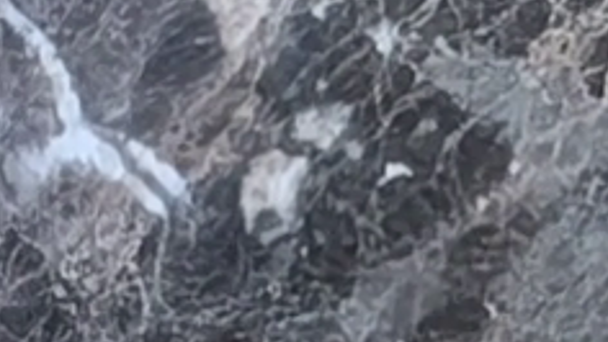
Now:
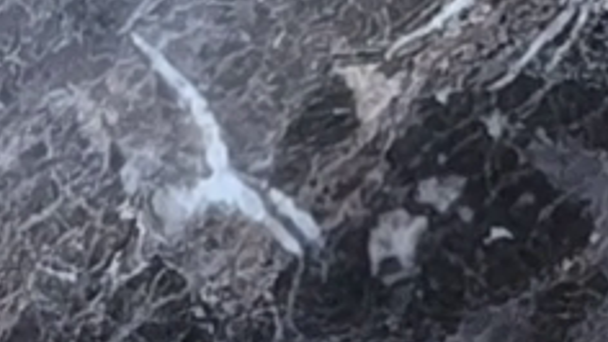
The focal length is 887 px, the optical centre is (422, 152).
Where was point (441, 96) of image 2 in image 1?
[318, 10]
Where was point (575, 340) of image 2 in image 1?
[498, 296]
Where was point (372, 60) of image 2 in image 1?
out of view
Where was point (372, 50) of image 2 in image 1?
out of view
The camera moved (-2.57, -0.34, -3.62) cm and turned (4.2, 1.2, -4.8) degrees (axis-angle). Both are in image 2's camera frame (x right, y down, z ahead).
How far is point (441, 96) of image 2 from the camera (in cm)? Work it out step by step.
Same point in image 1: (318, 10)
Lens distortion: small
With the camera's turn undone = (318, 10) rotated by (-4.2, -1.2, 4.8) degrees = (310, 67)
Shift in x = 310 − 441 = -131 px
Pixels from centre = 310 − 422 = -112 px
Depth = (focal length × move right − pixels from centre × move ahead) ÷ shift = (887 × (-2.57) − (-112) × (-3.62)) ÷ (-131) = (-2279.59 − 405.44) ÷ (-131) = -2685.03 ÷ (-131) = 20.5 cm
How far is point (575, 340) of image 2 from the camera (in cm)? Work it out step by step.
Same point in image 1: (498, 296)
Lens distortion: small
With the camera's turn undone = (498, 296) rotated by (-4.2, -1.2, 4.8) degrees = (465, 369)
Shift in x = 465 − 575 = -110 px
Pixels from centre = 465 − 422 = 43 px
Depth = (focal length × move right − pixels from centre × move ahead) ÷ shift = (887 × (-2.57) − 43 × (-3.62)) ÷ (-110) = (-2279.59 − (-155.66)) ÷ (-110) = -2123.93 ÷ (-110) = 19.3 cm
